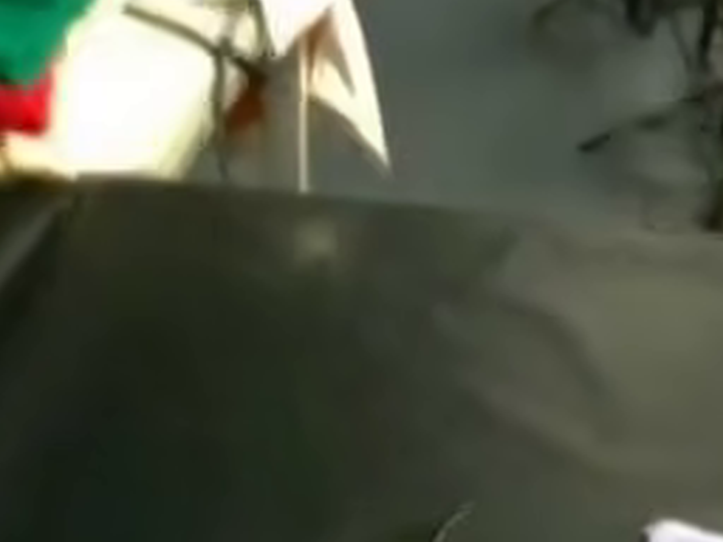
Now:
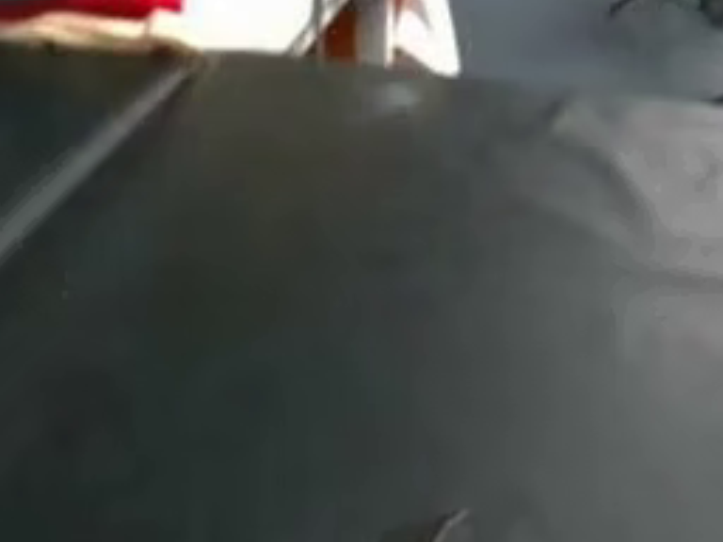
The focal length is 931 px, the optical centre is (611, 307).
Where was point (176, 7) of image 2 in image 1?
[38, 124]
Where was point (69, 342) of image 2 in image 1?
out of view
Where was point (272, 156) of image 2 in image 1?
[159, 343]
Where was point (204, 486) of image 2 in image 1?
out of view
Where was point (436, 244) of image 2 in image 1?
[366, 473]
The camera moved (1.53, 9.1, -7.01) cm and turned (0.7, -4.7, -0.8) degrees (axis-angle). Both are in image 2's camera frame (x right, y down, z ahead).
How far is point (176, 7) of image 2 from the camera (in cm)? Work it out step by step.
In image 1: (38, 124)
Lens distortion: small
With the camera's turn undone = (38, 124) rotated by (-0.7, 4.7, 0.8) degrees = (142, 137)
Shift in y = 137 - 7 = 130 px
Pixels from centre = 137 - 307 = -170 px
Depth = (focal length * move down - pixels from centre * move ahead) / shift = (931 * 9.1 - (-170) * (-7.01)) / 130 = (8472.1 - 1191.7) / 130 = 7280.4 / 130 = 56.0 cm
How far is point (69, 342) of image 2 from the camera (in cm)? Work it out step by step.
In image 1: out of view, so can't triangulate
Depth: about 33.1 cm
